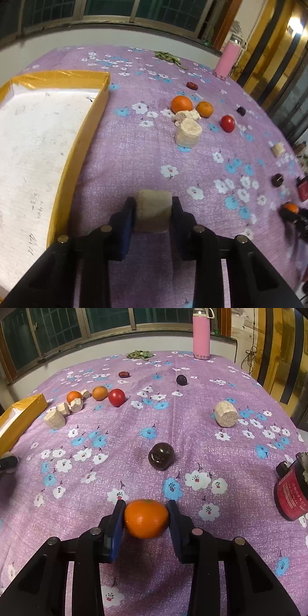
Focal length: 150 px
How far do you reckon the orange at x=146, y=519 is from the spot at x=123, y=587, in centimetres? Round it.
Answer: 6 centimetres.
The spot at x=82, y=426 — depth, in centimetres? Round it.
Answer: 20 centimetres.
Which one is farther, camera-wise: the orange at x=146, y=519 or the spot at x=225, y=398?
Answer: The spot at x=225, y=398.
If you measured from the camera, would the spot at x=221, y=507 or the spot at x=101, y=370 be closer?
Answer: The spot at x=221, y=507.
How far into the scene is the spot at x=45, y=484, counting from the camera, in centimetres? Round it.
Answer: 14 centimetres.
Could you check which is nearer to the camera, the spot at x=123, y=587 or the spot at x=118, y=482?
Answer: The spot at x=123, y=587.
Judging from the image, how far is the spot at x=45, y=484 from the spot at x=118, y=482, in centimetres? Round it.
Answer: 10 centimetres.
